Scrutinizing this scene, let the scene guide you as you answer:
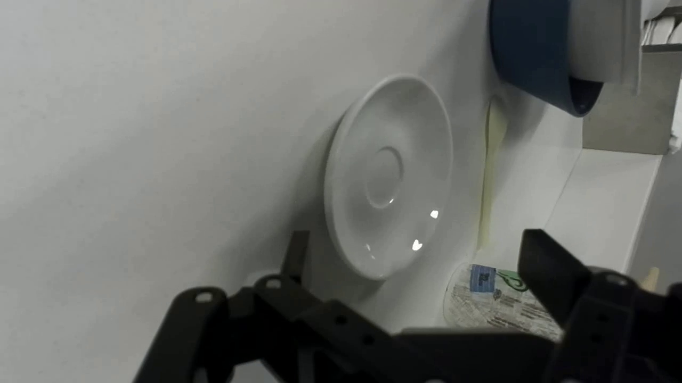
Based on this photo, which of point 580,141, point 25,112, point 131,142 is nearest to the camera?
point 25,112

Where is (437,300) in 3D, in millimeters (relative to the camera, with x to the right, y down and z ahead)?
(85, 96, 349)

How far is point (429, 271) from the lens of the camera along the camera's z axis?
324mm

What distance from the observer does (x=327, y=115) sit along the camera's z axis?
0.200 metres

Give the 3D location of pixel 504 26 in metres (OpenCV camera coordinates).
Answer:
(0.127, -0.131, 0.307)

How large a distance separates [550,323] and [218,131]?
279mm

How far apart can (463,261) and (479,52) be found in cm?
19.4

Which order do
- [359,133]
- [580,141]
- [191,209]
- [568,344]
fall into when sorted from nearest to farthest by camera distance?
[568,344]
[191,209]
[359,133]
[580,141]

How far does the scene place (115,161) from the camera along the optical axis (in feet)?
0.435

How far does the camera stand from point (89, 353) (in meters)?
0.138

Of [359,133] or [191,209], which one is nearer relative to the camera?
[191,209]

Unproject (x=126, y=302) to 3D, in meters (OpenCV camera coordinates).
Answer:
(-0.079, 0.040, 0.144)

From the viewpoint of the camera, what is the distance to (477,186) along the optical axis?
1.213 ft

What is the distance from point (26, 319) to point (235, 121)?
0.097 m

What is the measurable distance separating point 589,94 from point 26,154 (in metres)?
0.408

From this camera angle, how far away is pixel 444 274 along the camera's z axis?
351mm

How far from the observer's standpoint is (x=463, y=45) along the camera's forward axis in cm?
29.0

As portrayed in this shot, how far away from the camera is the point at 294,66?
0.179 m

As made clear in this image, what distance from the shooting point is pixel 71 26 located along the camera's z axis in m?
0.117

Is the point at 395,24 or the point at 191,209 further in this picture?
the point at 395,24

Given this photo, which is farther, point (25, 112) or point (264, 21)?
point (264, 21)

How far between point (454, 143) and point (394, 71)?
0.102 meters

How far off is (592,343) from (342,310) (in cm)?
5.4
